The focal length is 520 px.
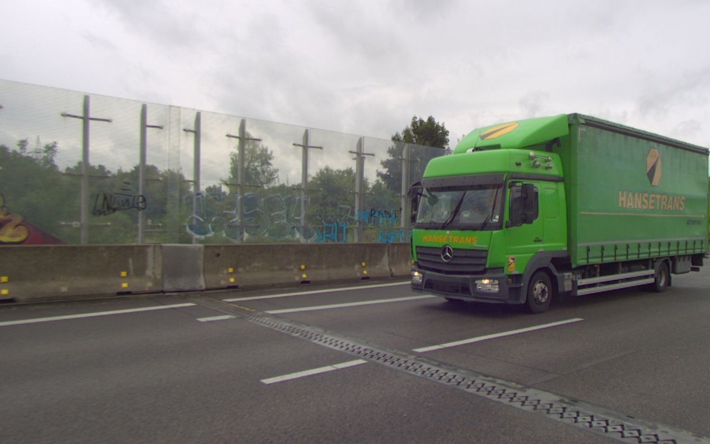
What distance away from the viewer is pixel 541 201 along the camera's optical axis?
9632 millimetres

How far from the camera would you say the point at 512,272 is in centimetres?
890

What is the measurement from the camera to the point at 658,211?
12.1m

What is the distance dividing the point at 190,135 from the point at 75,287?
4436mm

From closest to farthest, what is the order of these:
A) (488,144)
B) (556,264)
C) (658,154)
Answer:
(556,264)
(488,144)
(658,154)

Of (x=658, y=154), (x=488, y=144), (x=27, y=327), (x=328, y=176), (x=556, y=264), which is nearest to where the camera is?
(x=27, y=327)

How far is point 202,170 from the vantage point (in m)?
13.4

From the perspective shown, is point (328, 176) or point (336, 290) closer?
point (336, 290)

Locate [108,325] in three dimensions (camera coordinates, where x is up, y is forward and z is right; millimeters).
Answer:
(-1528, 8176, -3747)

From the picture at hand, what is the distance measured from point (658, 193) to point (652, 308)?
3490mm

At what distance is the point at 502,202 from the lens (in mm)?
10289

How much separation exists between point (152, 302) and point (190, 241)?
3.82m

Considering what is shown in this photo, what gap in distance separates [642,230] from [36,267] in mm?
12589

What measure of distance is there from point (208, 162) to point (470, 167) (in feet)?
22.8

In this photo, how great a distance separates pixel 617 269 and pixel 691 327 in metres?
3.92

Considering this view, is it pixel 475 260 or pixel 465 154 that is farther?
pixel 465 154

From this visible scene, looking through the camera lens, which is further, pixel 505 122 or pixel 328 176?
pixel 328 176

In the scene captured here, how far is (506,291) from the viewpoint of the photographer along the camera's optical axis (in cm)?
890

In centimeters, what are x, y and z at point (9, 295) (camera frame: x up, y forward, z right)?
(-129, 991, -630)

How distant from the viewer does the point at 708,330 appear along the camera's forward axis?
7.58 m

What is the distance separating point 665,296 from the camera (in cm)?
1158

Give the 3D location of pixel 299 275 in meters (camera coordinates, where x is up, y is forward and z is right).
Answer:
(-1.33, 13.60, -1.43)

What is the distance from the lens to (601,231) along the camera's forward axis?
10.4 m
